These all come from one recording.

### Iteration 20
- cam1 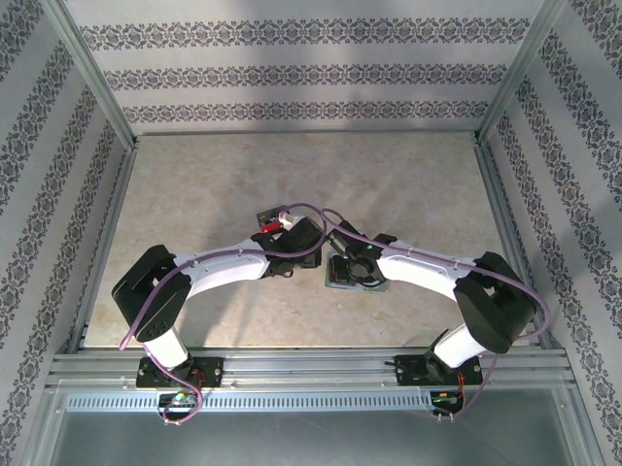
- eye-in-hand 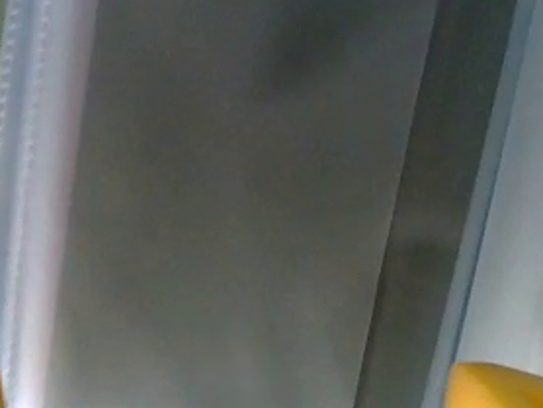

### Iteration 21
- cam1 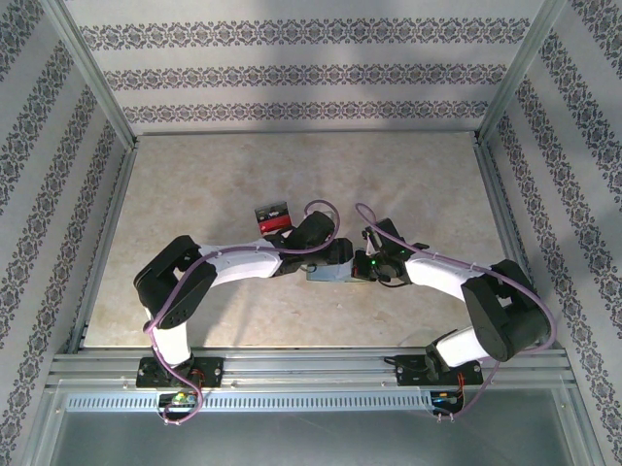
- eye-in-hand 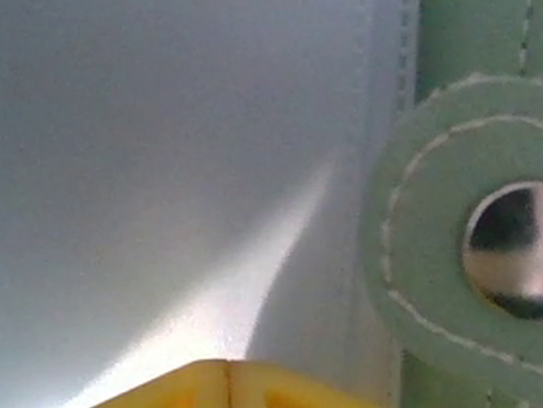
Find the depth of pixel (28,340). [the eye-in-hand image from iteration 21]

0.102 m

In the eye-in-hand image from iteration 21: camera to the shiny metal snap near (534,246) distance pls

0.081 m

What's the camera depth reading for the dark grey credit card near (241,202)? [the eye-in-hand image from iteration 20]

0.106 m

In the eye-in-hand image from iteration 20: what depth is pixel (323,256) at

0.109 m

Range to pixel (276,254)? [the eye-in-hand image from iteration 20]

0.109 m

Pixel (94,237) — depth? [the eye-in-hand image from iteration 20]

0.108 m

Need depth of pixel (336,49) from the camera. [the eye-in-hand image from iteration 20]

0.100 m

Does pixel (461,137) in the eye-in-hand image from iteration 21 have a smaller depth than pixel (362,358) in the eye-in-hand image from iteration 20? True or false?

True

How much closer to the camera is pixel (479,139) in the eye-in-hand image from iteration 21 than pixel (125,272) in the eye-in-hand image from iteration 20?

0.030 m

